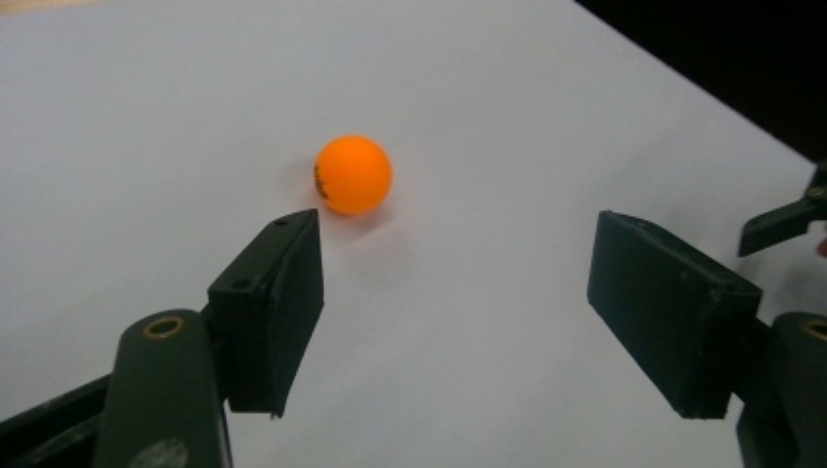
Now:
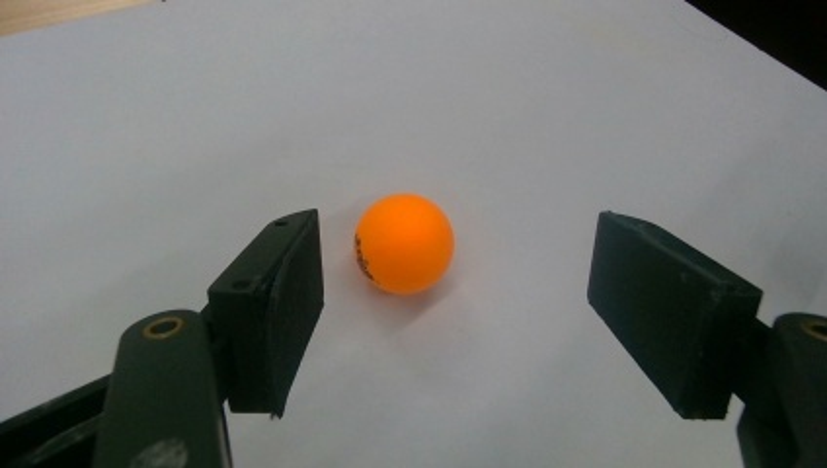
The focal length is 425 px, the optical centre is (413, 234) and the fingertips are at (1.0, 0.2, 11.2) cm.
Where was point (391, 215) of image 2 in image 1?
[343, 151]
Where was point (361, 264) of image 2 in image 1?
[318, 185]
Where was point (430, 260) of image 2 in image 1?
[374, 187]
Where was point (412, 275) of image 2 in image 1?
[360, 198]
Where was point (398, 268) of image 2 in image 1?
[349, 192]
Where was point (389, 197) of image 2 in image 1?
[341, 138]
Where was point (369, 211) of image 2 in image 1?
[326, 147]
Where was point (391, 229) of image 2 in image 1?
[343, 162]
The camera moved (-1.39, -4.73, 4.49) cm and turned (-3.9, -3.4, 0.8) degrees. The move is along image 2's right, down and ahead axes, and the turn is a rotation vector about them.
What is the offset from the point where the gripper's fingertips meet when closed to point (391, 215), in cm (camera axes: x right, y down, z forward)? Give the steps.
In image 1: (343, 151)
Lens distortion: small
With the camera's turn undone = (343, 151) rotated by (3.9, 3.4, -0.8) degrees = (366, 122)
Parallax in y = 122 - 215 = -93 px
Pixels from centre = 122 - 234 = -112 px
Depth = (focal length * move down - pixels from centre * move ahead) / parallax = (425 * (-4.73) - (-112) * 4.49) / (-93) = (-2010.25 - (-502.88)) / (-93) = -1507.37 / (-93) = 16.2 cm
Right of the camera = (x - centre x) * depth / focal length = (391 - 413) * 16.2 / 425 = -0.8 cm
Down from the camera = (y - centre y) * depth / focal length = (215 - 234) * 16.2 / 425 = -0.7 cm
From the fingertips = (right, down, depth) - fingertips = (-0.8, -0.7, 16.2) - (1.0, 0.2, 11.2) = (-1.8, -0.9, 5.0) cm
Between the fingers? no
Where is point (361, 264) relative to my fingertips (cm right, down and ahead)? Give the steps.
In image 1: (318, 185)
Lens distortion: small
With the camera's turn undone = (318, 185) rotated by (3.9, 3.4, -0.8) degrees = (342, 157)
Parallax in y = 157 - 264 = -107 px
Pixels from centre = 157 - 234 = -77 px
Depth = (focal length * move down - pixels from centre * move ahead) / parallax = (425 * (-4.73) - (-77) * 4.49) / (-107) = (-2010.25 - (-345.73)) / (-107) = -1664.52 / (-107) = 15.6 cm
Right of the camera = (x - centre x) * depth / focal length = (361 - 413) * 15.6 / 425 = -1.9 cm
Down from the camera = (y - centre y) * depth / focal length = (264 - 234) * 15.6 / 425 = 1.1 cm
From the fingertips = (right, down, depth) - fingertips = (-1.9, 1.1, 15.6) - (1.0, 0.2, 11.2) = (-2.9, 0.9, 4.4) cm
Between the fingers? no
